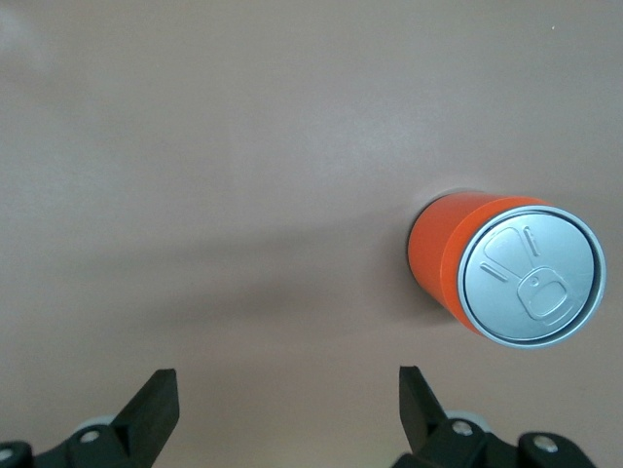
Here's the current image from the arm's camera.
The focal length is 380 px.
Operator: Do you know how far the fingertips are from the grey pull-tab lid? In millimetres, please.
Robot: About 361 millimetres straight-line.
